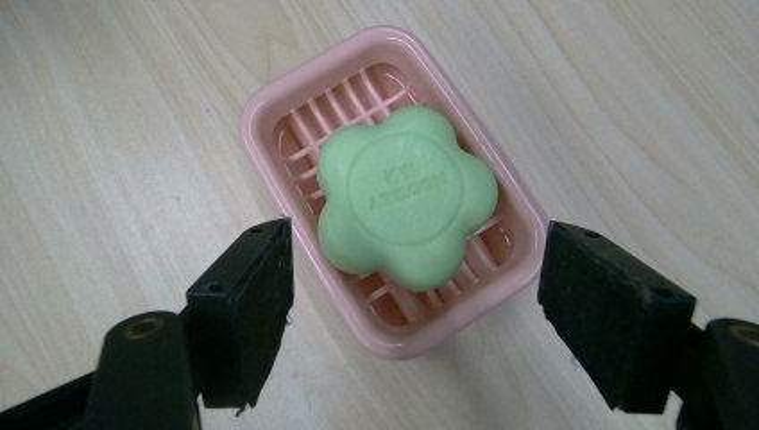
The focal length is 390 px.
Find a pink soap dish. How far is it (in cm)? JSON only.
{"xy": [375, 76], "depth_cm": 16.6}
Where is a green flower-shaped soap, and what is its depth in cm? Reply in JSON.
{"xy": [409, 190], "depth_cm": 12.8}
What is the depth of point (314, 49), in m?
0.20
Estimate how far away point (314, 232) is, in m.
0.15
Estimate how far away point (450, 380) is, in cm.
16.8
